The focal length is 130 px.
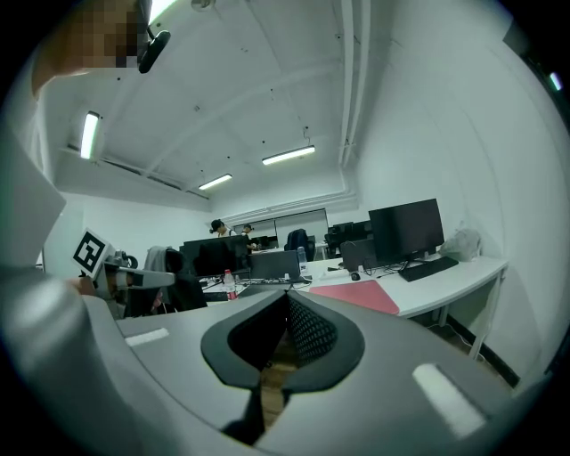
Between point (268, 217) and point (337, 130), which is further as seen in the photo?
point (268, 217)

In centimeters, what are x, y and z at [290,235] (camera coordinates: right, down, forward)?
(6.4, 17.8, 207.4)

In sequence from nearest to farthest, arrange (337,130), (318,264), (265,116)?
1. (318,264)
2. (265,116)
3. (337,130)

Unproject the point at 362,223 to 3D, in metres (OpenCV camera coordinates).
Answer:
(1.013, -0.003, 1.655)

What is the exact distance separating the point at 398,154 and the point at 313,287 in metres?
1.886

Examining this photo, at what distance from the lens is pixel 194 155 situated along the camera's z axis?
9.196 feet

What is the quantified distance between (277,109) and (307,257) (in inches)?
107.42

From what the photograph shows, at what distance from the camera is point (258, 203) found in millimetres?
4297

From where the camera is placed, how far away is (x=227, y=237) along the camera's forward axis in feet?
3.793

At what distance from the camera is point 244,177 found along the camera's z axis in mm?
4391

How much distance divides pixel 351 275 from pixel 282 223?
3.744 metres

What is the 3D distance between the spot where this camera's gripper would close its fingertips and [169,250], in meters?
0.818

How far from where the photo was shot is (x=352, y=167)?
351.9cm

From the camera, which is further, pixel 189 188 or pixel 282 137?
pixel 189 188

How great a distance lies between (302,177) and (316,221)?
143.9cm

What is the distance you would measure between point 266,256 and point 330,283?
59.7 cm

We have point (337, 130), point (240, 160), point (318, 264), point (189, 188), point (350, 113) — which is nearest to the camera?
point (318, 264)

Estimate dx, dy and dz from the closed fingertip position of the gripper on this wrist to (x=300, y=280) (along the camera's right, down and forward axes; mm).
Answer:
(116, 388, 894)

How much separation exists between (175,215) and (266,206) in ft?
9.710

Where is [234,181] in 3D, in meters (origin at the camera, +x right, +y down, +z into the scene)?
(-1.877, -1.551, 4.505)

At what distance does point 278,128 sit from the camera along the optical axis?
8.453ft

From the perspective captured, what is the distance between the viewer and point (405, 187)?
53.01 inches

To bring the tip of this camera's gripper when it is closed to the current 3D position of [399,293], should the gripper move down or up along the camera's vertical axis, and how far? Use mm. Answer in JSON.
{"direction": "down", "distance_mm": 300}

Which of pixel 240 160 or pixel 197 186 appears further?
pixel 197 186

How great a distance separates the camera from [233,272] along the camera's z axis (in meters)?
1.135

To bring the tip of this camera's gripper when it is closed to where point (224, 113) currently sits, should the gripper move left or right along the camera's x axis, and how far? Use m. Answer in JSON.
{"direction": "left", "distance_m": 1.148}

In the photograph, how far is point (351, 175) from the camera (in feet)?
11.561
